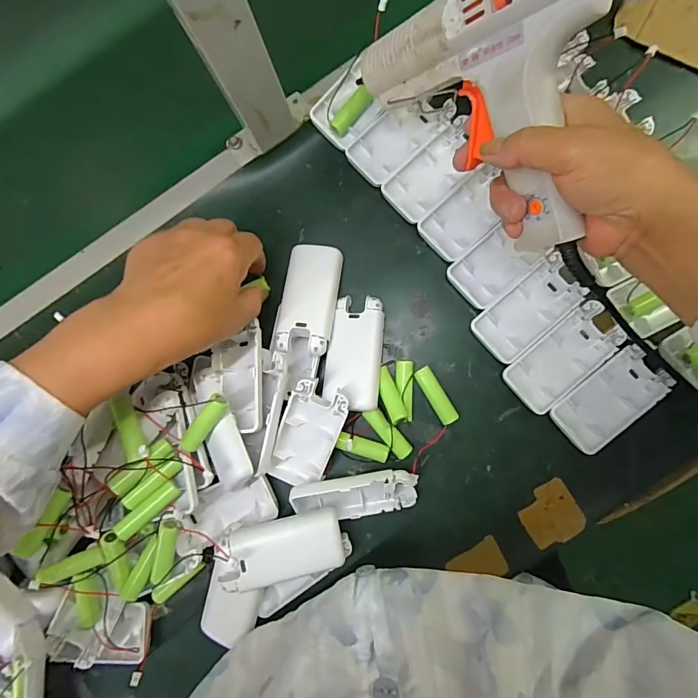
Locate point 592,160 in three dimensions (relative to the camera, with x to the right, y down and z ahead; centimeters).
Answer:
(13.0, -10.1, 22.7)

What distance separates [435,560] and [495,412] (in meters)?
0.130

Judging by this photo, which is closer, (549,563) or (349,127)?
(349,127)

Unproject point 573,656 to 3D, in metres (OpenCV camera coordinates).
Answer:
(0.115, 0.157, 0.218)

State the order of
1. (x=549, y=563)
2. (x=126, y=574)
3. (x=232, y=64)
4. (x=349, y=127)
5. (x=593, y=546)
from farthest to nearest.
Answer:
(x=593, y=546), (x=549, y=563), (x=349, y=127), (x=126, y=574), (x=232, y=64)

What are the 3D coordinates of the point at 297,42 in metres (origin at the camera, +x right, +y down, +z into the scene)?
(-0.049, -0.292, 0.406)

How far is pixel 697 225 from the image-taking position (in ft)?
0.720

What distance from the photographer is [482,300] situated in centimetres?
34.6

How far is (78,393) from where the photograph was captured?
0.234 meters

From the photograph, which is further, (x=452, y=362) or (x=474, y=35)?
(x=452, y=362)

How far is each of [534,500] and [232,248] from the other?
30.2cm

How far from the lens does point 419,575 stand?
10.70 inches

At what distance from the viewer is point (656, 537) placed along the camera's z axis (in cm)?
99.9

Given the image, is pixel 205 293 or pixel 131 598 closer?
pixel 205 293

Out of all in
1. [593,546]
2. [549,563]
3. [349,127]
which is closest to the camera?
[349,127]

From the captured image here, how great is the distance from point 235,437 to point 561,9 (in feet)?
1.060

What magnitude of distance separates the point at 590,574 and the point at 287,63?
1.191 metres

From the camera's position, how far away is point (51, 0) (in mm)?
458

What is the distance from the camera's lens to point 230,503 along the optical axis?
36.3cm

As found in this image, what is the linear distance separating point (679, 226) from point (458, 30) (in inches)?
6.76

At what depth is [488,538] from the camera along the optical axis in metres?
0.344

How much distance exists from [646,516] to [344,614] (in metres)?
1.063

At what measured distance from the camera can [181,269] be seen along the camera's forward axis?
0.269 m
